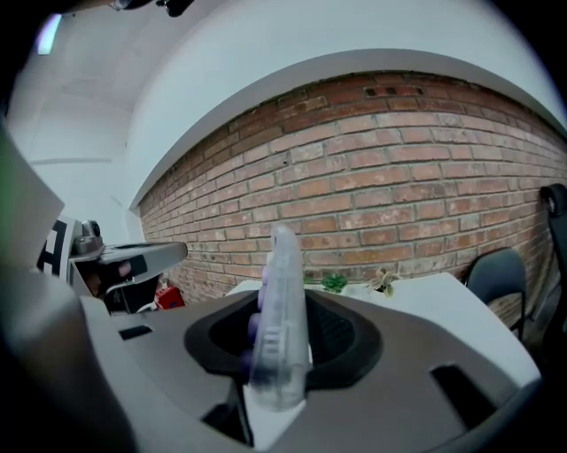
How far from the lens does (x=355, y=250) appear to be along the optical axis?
374mm

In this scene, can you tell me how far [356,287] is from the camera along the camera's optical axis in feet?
1.195

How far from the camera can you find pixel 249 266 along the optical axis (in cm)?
54.4

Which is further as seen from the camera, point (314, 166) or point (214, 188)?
point (214, 188)

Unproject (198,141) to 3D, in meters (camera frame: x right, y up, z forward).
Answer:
(-0.390, 0.389, 0.498)

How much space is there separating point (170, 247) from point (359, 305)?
0.606ft

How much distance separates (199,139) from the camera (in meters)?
0.484

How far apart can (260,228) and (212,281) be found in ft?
1.598

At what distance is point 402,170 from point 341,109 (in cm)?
25.8

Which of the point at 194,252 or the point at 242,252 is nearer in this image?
the point at 242,252

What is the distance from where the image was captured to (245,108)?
1.238 ft

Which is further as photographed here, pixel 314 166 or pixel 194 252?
pixel 194 252

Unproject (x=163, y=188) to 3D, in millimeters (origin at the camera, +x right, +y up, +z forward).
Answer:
(-894, 271, 781)

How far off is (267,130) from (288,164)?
0.159 metres

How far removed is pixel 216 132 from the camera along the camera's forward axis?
50.5cm

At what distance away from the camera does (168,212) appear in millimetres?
781

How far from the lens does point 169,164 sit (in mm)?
594

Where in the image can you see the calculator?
[280, 311]
